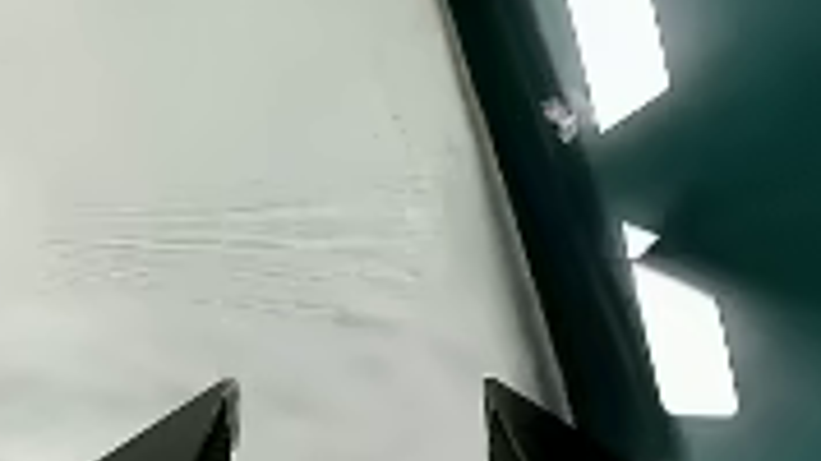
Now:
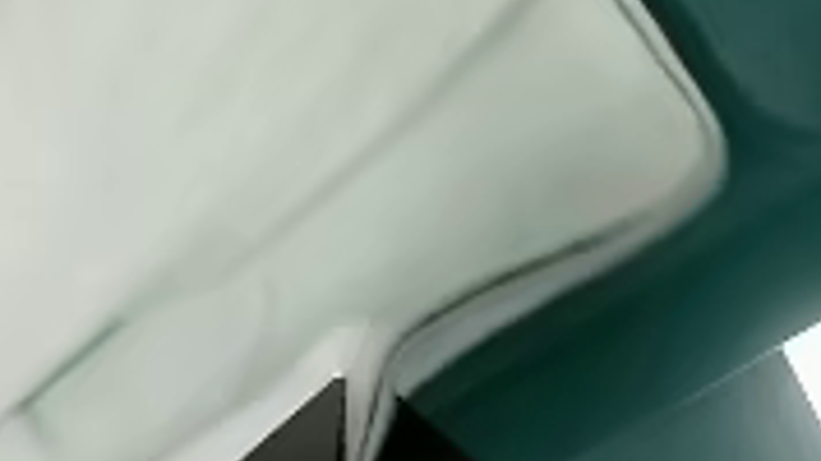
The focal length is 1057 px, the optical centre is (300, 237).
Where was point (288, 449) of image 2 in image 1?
on the gripper
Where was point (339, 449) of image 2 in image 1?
on the gripper
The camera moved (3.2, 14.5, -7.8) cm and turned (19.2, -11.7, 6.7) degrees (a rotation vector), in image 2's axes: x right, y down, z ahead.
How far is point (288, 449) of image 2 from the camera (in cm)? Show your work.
Same point in image 1: it moves with the camera, so can't triangulate
Depth ≈ 13.6 cm
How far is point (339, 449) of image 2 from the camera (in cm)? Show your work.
Same point in image 1: it moves with the camera, so can't triangulate
Depth ≈ 13.8 cm
